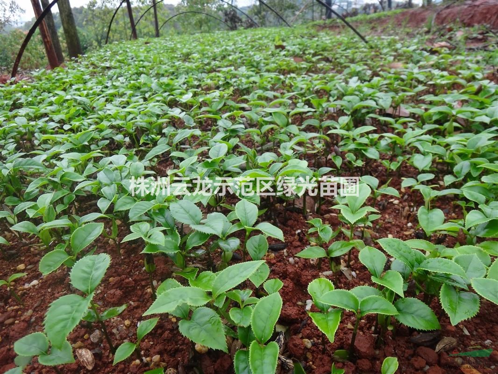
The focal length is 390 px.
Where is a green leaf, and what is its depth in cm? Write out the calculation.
Position in the image: (178, 299)
Edges: (142, 314), (205, 292)
Size in pixels = √((205 − 142)² + (314 − 292)²) = 67 px
Actual size ≈ 4.8 cm
Depth = focal length × actual size / size in pixels = 390 × 4.8 / 67 = 27.9 cm
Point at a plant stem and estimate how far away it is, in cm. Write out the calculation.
Position in the image: (103, 328)
Edges: (91, 301), (113, 353)
Size in pixels = √((113 − 91)² + (353 − 301)²) = 56 px
Actual size ≈ 4.7 cm
Depth = focal length × actual size / size in pixels = 390 × 4.7 / 56 = 32.7 cm
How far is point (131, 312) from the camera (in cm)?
36.6
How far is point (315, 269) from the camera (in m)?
0.409
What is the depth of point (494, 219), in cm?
36.5
